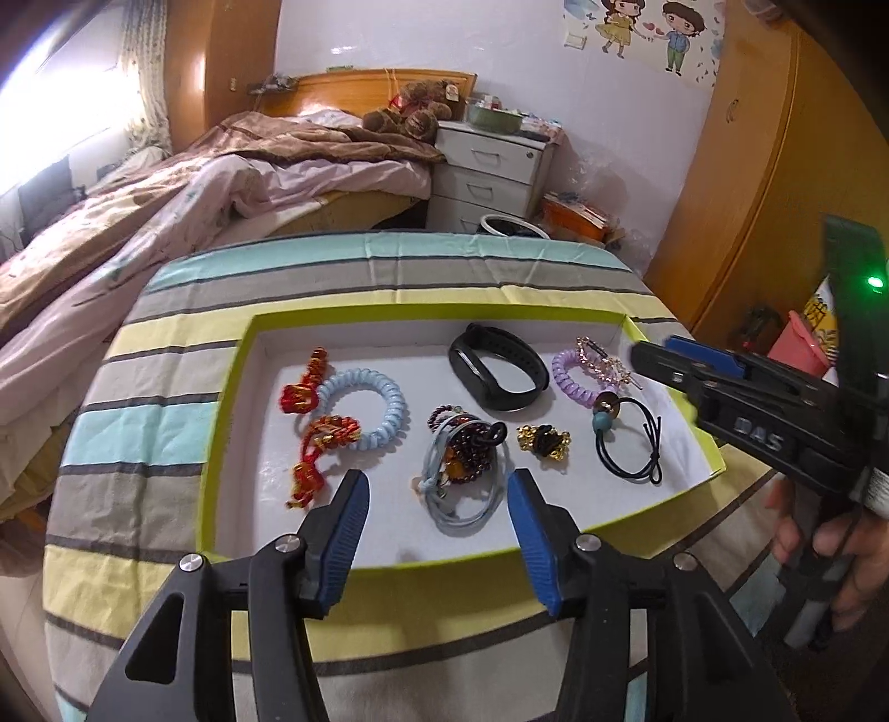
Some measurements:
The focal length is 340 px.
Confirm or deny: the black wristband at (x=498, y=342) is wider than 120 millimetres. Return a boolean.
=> False
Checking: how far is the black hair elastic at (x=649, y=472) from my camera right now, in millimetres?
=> Approximately 178 millimetres.
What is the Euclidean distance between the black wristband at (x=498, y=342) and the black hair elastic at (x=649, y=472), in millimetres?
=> Approximately 131 millimetres.
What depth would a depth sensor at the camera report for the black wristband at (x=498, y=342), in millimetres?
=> Approximately 225 millimetres.
